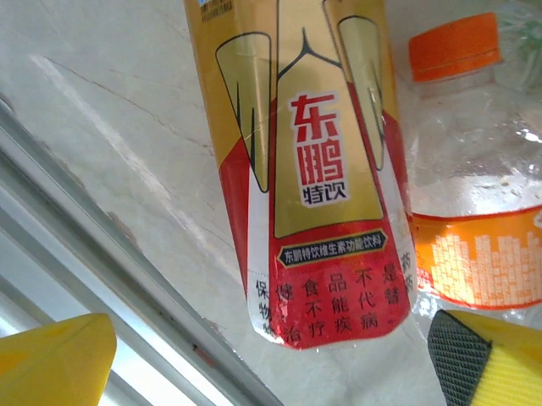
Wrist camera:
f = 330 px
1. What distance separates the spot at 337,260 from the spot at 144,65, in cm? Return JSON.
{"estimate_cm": 12.0}
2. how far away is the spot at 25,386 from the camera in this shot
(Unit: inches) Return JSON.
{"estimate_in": 2.4}
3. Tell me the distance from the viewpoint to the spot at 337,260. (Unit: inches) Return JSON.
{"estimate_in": 4.3}
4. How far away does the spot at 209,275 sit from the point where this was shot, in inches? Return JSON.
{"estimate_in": 7.2}
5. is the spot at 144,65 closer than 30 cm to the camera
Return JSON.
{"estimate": true}
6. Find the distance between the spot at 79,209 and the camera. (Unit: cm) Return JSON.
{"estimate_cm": 16.8}
